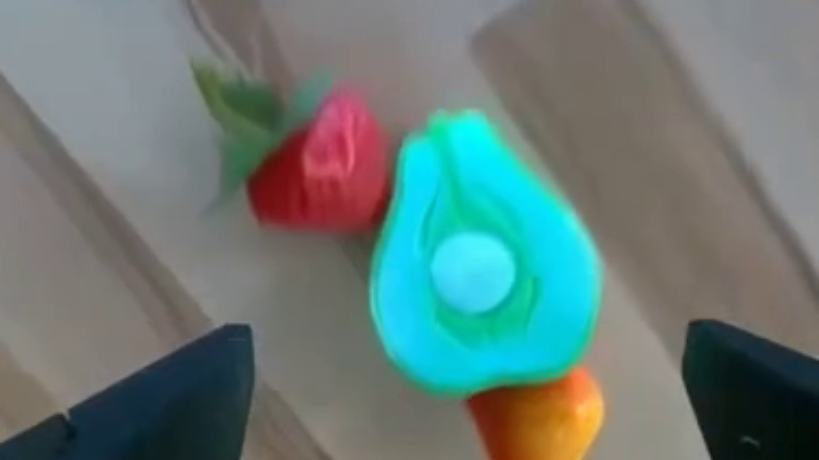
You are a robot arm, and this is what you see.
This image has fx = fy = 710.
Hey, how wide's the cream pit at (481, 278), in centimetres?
1.7 cm.
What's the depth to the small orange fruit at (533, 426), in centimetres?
15.2 cm.
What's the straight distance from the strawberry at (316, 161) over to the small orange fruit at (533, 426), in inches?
2.9 in.
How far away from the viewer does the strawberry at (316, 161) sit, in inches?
5.4 in.
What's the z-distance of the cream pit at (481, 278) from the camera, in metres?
0.145 m.
